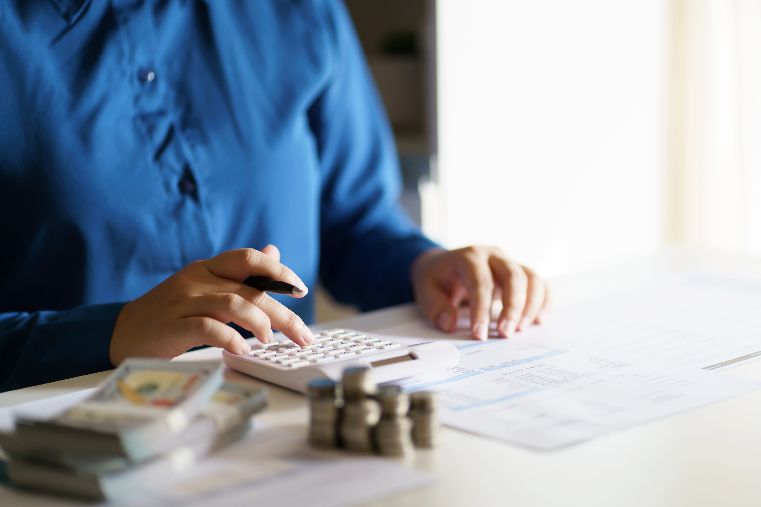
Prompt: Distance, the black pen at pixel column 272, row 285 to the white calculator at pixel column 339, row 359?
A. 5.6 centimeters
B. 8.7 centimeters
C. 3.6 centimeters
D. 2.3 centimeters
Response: B. 8.7 centimeters

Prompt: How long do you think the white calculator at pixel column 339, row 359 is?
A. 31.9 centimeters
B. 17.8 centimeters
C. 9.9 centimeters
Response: B. 17.8 centimeters

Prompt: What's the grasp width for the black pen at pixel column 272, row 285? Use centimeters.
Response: 1.0 centimeters

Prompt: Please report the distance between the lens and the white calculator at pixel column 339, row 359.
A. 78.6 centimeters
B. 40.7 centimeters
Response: A. 78.6 centimeters

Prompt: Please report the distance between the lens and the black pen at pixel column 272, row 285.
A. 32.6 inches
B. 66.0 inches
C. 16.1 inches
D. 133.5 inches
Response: A. 32.6 inches

